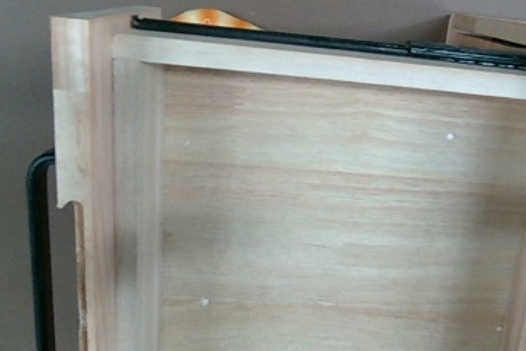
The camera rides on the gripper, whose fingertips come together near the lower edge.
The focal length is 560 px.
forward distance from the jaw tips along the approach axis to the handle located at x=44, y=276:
17.0 cm
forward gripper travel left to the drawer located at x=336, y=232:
23.7 cm
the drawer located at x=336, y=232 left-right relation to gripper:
right
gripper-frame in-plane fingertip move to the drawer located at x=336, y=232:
right by 1.1 cm, then down by 3.4 cm
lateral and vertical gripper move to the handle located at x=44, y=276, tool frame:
left by 16.6 cm, then down by 4.1 cm
